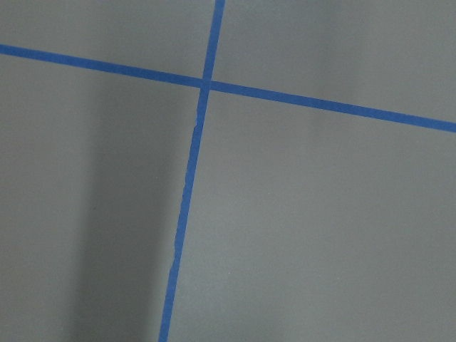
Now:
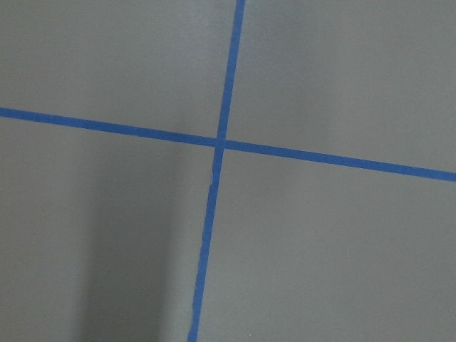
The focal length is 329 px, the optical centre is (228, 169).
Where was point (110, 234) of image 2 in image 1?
[95, 172]
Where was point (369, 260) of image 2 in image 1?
[351, 208]
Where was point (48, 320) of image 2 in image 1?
[38, 251]
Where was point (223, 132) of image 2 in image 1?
[209, 72]
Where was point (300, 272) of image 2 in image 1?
[281, 217]
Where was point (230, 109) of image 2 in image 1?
[217, 48]
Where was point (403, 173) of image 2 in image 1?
[395, 122]
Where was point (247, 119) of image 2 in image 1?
[235, 59]
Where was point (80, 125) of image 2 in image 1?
[64, 62]
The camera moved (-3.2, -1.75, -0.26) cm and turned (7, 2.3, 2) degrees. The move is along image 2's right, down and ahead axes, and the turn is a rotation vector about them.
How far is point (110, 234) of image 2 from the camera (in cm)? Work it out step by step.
Match in image 1: (95, 172)
Lens distortion: small
Corrected for the turn = (95, 172) rotated by (-7, -2.3, -2) degrees = (79, 218)
Shift in x = 79 - 110 = -31 px
Pixels from centre = 79 - 228 = -149 px
Depth = (focal length × move right - pixels from centre × move ahead) / shift = (329 × (-3.2) - (-149) × (-0.26)) / (-31) = (-1052.8 - 38.74) / (-31) = -1091.54 / (-31) = 35.2 cm
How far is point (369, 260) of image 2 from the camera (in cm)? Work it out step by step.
Match in image 1: (351, 208)
Lens distortion: small
Corrected for the turn = (351, 208) rotated by (-7, -2.3, -2) degrees = (341, 245)
Shift in x = 341 - 369 = -28 px
Pixels from centre = 341 - 228 = 113 px
Depth = (focal length × move right - pixels from centre × move ahead) / shift = (329 × (-3.2) - 113 × (-0.26)) / (-28) = (-1052.8 - (-29.38)) / (-28) = -1023.42 / (-28) = 36.6 cm
